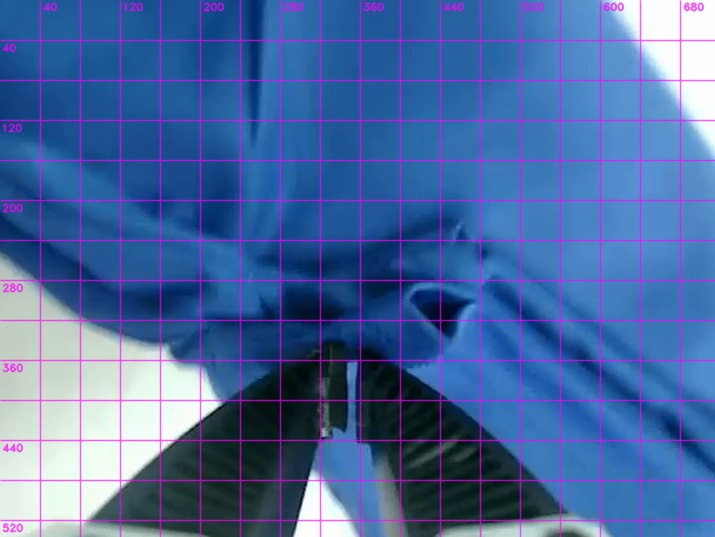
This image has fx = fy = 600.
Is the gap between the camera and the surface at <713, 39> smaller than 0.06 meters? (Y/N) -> N
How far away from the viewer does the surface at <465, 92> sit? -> about 0.137 meters
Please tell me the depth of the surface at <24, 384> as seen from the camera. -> about 0.156 meters
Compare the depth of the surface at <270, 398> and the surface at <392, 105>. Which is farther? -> the surface at <392, 105>
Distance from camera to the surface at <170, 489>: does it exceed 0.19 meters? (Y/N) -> N
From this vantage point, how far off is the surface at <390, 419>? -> about 0.106 meters
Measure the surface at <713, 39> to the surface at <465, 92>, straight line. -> about 0.059 meters
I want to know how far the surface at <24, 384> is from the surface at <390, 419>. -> about 0.103 meters
